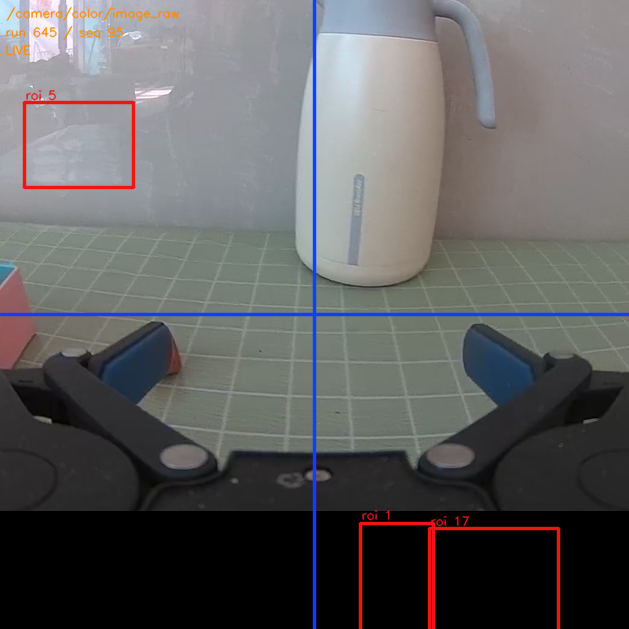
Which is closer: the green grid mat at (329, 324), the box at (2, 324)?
The box
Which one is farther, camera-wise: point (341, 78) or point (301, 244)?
Point (301, 244)
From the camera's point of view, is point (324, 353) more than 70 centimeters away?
No
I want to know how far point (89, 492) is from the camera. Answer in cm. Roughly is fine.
5 centimeters
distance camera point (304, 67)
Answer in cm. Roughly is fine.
44 centimeters
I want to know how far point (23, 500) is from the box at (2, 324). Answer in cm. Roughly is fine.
27 centimeters
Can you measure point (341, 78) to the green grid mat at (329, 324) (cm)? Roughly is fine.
19 centimeters
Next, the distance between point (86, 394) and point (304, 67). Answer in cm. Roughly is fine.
43 centimeters
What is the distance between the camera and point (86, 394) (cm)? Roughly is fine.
7 centimeters
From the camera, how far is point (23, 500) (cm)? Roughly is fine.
4 centimeters
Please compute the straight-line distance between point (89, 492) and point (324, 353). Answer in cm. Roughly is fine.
27 centimeters
